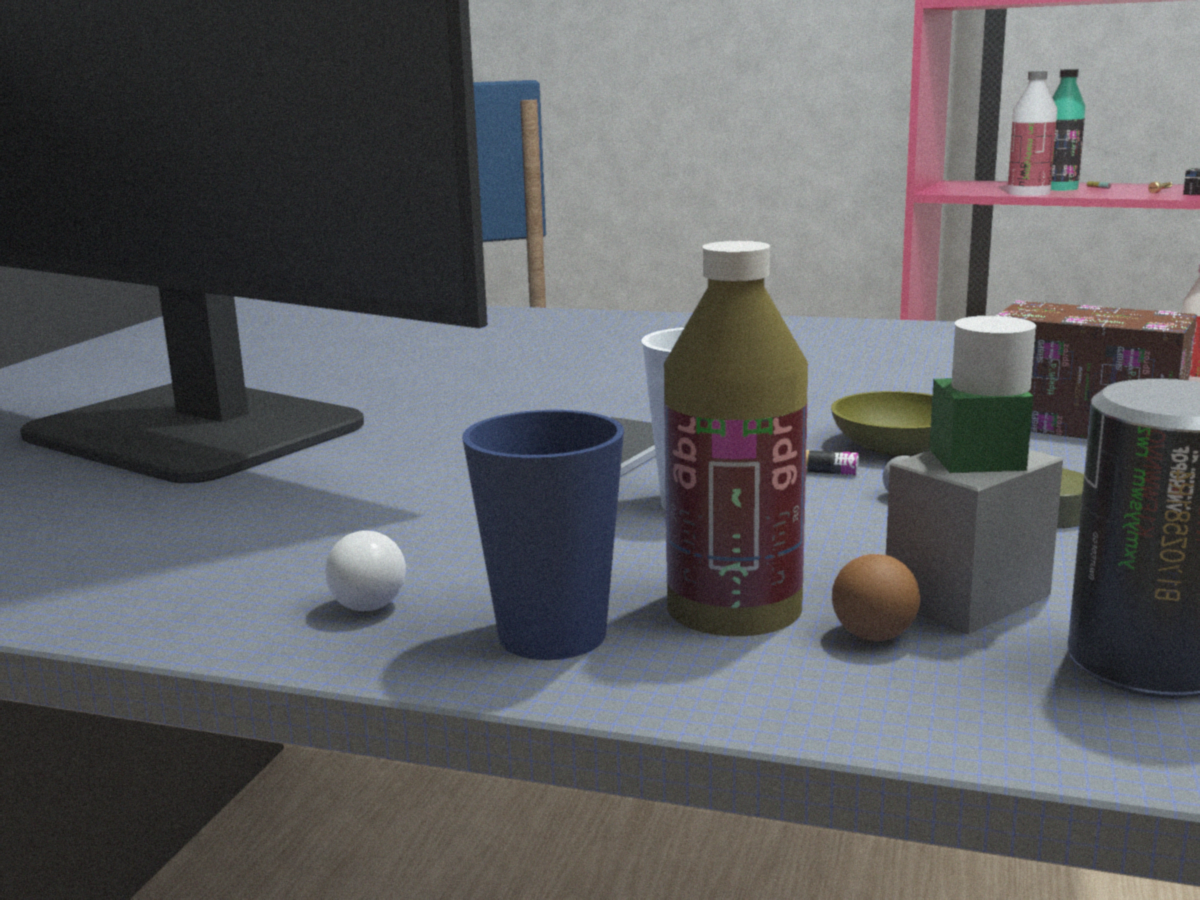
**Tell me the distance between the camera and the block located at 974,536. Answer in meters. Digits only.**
0.552

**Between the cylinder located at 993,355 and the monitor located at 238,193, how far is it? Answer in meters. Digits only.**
0.510

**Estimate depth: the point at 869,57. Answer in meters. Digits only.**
3.498

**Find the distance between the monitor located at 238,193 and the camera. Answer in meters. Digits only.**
0.814

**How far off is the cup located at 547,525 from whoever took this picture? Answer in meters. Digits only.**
0.529

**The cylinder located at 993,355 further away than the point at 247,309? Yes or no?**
No.

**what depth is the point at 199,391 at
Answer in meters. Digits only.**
0.915

